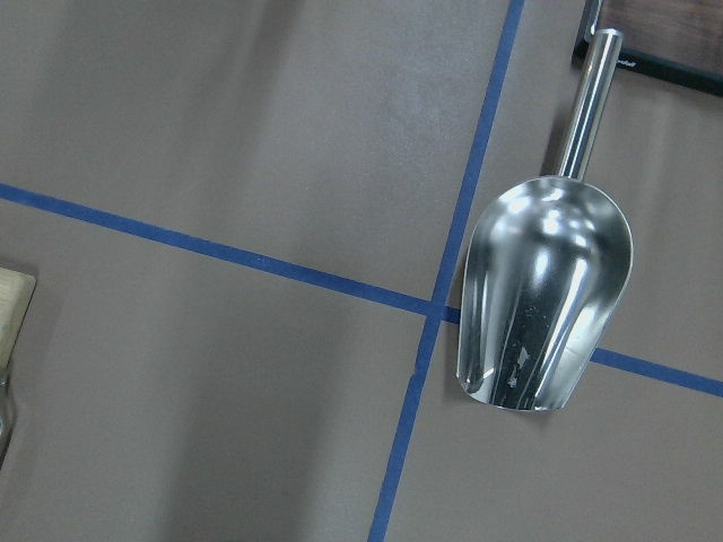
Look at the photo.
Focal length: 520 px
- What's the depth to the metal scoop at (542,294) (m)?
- Approximately 0.312 metres
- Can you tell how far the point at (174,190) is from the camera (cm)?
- Approximately 35.3 centimetres
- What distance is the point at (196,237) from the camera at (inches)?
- Approximately 13.8 inches
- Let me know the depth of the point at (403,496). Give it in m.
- Approximately 0.332 metres
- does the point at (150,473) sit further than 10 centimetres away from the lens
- Yes
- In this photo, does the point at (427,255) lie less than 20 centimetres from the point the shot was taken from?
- No
